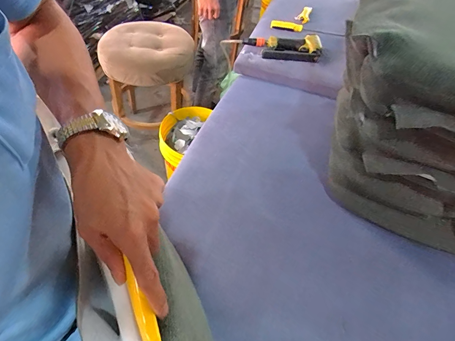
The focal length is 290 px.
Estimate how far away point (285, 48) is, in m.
0.963
